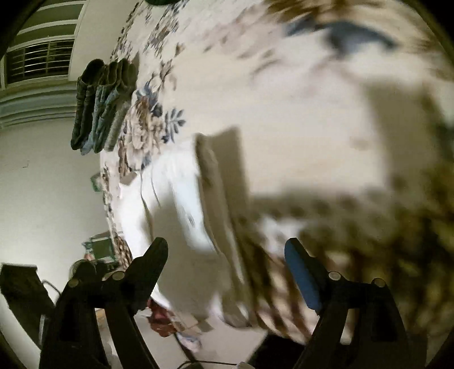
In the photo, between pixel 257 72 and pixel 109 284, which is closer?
pixel 109 284

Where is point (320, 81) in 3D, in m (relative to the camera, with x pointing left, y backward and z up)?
(-0.076, -0.105, 0.089)

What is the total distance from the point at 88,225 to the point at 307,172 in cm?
230.5

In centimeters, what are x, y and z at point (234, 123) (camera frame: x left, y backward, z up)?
(-1.0, -17.4, 7.1)

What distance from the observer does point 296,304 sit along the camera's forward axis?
14.0 centimetres

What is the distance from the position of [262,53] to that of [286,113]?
0.076 meters

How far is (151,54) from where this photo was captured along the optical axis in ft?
1.100

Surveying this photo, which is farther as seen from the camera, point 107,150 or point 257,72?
point 107,150

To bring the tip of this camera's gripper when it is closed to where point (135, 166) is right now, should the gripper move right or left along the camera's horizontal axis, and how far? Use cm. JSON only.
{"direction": "left", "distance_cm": 23.0}

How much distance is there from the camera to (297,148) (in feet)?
0.430

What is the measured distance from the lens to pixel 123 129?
1.671ft

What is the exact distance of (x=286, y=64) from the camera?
0.121 m

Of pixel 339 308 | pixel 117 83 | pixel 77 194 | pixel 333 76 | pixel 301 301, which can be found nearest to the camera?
pixel 339 308

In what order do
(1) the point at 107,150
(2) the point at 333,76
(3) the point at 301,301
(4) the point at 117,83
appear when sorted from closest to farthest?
(2) the point at 333,76 < (3) the point at 301,301 < (4) the point at 117,83 < (1) the point at 107,150

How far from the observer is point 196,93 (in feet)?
0.695

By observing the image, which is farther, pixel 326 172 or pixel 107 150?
pixel 107 150

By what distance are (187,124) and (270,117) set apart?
5.17 inches

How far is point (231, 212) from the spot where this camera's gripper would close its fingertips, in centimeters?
6.3

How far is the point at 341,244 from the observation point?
110 millimetres

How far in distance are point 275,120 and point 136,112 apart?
420mm

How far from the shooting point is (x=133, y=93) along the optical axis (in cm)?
43.4

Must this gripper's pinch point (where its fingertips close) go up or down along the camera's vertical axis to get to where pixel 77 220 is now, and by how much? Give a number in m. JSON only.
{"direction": "down", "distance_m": 0.307}

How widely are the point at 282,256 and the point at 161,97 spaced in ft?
1.090

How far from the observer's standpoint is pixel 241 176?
0.176 metres

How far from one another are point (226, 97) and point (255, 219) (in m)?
0.136

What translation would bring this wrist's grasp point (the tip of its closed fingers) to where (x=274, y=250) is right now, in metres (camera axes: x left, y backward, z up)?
(-0.047, -0.027, -0.019)

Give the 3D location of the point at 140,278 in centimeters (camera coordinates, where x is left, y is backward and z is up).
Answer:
(3.9, -6.8, -4.0)
